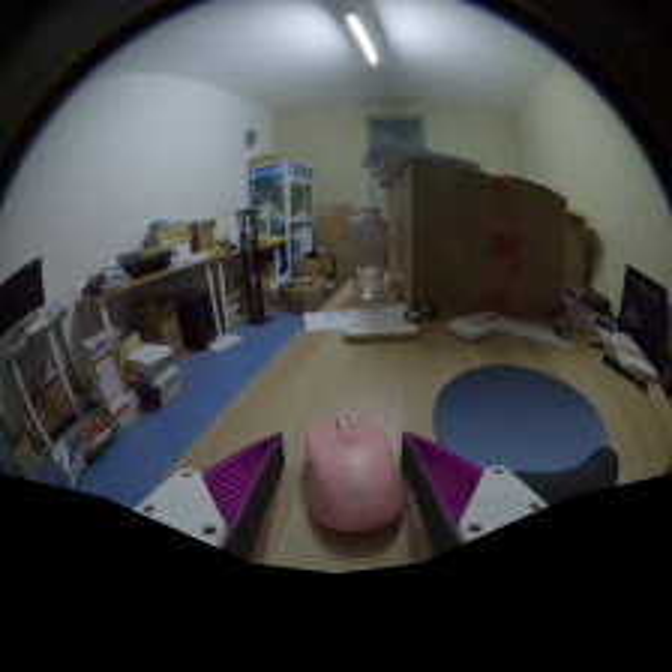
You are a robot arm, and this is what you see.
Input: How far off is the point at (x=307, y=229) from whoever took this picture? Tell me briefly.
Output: 3579mm or so.
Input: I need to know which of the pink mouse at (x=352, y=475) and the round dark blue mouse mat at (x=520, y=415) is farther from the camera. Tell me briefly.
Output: Farther: the round dark blue mouse mat
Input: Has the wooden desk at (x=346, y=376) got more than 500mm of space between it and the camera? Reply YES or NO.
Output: NO
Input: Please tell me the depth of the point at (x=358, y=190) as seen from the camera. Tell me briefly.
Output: 3447mm, roughly.
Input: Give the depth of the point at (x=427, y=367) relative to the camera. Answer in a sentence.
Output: That's 317mm.
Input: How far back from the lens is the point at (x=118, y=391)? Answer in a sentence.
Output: I'd estimate 1054mm.
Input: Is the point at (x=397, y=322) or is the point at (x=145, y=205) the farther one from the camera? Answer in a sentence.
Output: The point at (x=145, y=205) is the farther one.
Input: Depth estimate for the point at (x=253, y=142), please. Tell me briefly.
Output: About 2906mm from the camera.
